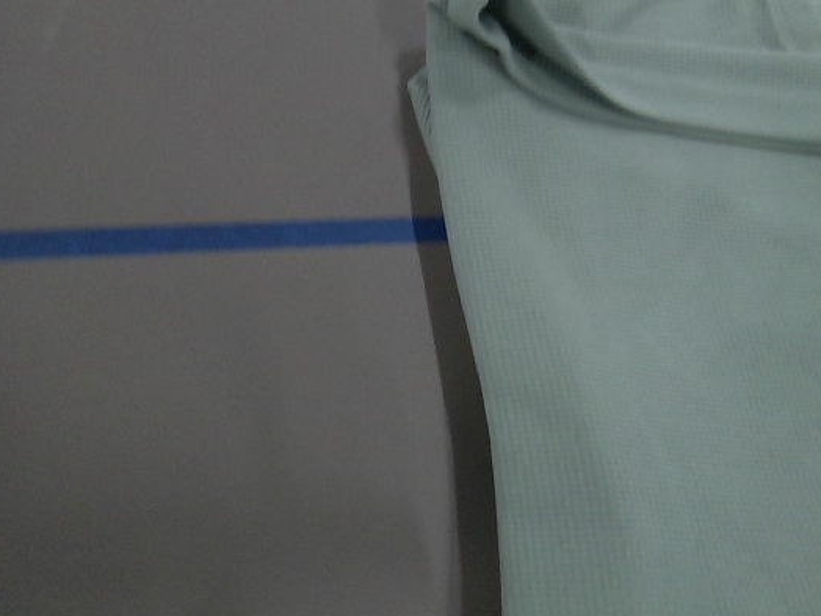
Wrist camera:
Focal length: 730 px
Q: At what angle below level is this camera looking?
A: 70 degrees
